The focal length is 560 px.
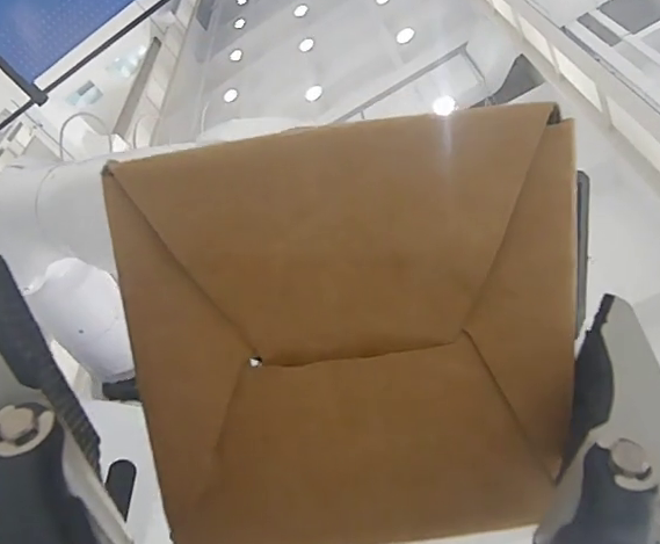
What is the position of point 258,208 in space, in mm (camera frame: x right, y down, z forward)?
(-12, -11, 96)

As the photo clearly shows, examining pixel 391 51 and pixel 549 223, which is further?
pixel 391 51

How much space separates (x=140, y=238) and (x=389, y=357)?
0.166 feet

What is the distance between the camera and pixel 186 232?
9.6 centimetres

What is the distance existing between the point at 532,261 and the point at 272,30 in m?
9.178

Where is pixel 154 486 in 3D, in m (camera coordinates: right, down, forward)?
(-0.155, 0.189, 0.482)

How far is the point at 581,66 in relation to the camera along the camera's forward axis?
19.259 ft

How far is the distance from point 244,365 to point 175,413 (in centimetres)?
1.7

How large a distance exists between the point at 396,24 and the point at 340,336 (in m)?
8.386

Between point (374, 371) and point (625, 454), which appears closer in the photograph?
point (625, 454)

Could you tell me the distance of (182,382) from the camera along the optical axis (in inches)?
4.13

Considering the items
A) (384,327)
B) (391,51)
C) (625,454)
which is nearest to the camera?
(625,454)

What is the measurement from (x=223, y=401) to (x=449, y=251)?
51 millimetres

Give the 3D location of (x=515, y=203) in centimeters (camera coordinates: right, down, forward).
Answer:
(3.3, -1.2, 9.9)

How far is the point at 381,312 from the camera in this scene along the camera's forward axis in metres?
0.103

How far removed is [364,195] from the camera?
0.317 feet

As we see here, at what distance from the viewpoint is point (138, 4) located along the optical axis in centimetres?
291.1

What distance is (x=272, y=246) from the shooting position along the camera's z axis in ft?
0.323

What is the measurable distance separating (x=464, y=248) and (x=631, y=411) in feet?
0.129

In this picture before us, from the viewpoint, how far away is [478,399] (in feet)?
0.358

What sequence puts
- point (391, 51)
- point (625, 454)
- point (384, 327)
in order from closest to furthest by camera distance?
point (625, 454)
point (384, 327)
point (391, 51)

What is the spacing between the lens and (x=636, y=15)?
6.329 meters
